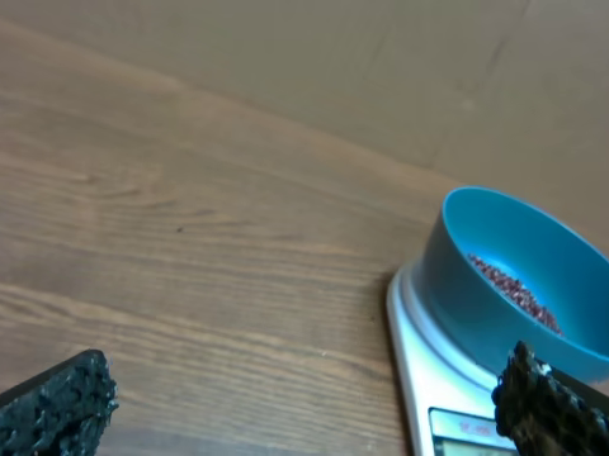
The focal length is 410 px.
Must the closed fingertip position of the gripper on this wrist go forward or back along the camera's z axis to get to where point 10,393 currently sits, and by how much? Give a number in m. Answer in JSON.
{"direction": "back", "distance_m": 0.023}

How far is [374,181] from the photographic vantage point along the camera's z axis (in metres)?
0.522

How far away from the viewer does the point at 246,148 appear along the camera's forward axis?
46.6 cm

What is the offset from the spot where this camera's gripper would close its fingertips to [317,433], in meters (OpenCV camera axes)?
(0.006, 0.086, 0.143)

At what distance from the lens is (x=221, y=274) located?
1.009ft

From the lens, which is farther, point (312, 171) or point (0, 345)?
point (312, 171)

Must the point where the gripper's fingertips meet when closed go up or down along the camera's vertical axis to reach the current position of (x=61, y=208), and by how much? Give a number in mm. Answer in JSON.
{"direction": "up", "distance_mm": 48}

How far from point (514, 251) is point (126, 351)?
325mm

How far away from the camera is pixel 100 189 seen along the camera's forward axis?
0.331 metres

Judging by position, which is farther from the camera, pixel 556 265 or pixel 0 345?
pixel 556 265

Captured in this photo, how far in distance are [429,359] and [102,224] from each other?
9.95 inches

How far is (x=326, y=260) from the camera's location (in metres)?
0.364

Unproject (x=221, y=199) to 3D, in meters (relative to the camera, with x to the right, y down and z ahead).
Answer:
(-0.075, -0.026, 0.378)

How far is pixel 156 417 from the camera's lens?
8.43 inches

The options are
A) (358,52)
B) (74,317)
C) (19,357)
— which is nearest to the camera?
(19,357)

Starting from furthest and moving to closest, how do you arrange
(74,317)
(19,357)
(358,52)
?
(358,52) > (74,317) > (19,357)

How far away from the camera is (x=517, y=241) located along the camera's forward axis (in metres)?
0.366

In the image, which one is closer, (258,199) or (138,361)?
(138,361)

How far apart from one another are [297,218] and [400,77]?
0.918ft

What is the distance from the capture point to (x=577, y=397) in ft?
0.234

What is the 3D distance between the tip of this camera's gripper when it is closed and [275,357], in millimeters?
182

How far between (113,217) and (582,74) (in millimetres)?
612

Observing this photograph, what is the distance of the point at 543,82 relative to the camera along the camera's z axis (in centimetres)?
55.7

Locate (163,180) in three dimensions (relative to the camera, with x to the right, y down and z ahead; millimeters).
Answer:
(-125, -42, 368)

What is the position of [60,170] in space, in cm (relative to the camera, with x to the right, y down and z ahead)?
(-19.4, -4.6, 33.1)

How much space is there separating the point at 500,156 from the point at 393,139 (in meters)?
0.172

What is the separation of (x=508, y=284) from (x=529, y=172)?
374mm
